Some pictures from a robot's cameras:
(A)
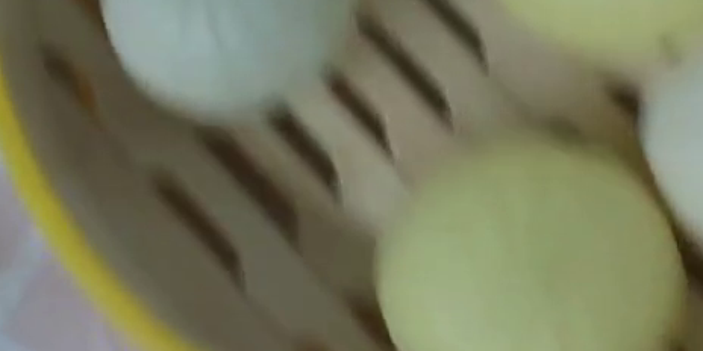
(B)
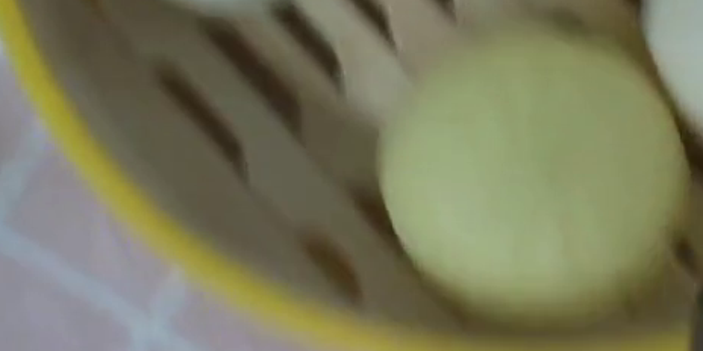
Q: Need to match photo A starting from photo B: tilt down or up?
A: Up.
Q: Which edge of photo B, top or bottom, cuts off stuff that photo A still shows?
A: Top.
